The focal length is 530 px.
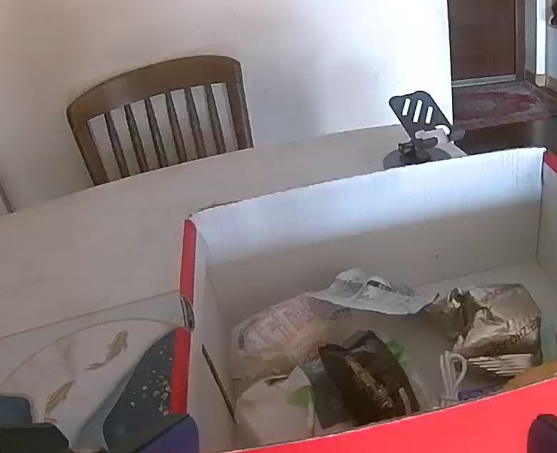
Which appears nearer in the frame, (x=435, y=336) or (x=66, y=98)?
(x=435, y=336)

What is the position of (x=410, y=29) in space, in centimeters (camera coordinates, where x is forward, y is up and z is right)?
(130.3, 52.7, 32.7)

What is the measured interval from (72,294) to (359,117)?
1.052 metres

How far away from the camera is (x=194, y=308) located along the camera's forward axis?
0.297m

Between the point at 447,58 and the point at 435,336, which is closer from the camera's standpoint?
the point at 435,336

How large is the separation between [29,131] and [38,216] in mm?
733

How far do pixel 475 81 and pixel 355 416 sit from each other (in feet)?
10.516

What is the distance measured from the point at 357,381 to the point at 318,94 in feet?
3.939

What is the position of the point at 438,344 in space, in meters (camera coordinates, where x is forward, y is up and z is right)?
(0.342, -0.079, 0.108)

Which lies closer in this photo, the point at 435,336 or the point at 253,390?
the point at 253,390

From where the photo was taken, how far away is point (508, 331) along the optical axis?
1.014 ft

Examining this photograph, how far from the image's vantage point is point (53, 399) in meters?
0.404

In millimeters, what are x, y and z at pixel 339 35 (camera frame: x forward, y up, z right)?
(1302, 496, 142)

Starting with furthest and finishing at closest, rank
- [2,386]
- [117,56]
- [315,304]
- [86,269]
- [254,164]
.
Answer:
[117,56] → [254,164] → [86,269] → [2,386] → [315,304]

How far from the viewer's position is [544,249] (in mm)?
389

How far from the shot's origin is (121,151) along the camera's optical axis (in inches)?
53.07

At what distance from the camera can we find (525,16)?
2.822m

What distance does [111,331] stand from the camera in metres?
0.465

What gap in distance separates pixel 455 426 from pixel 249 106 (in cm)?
125.2

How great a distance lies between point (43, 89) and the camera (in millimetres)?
1273

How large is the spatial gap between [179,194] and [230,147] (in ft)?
2.333

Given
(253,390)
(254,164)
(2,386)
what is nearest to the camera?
(253,390)

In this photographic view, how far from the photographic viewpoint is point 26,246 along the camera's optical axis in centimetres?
65.0
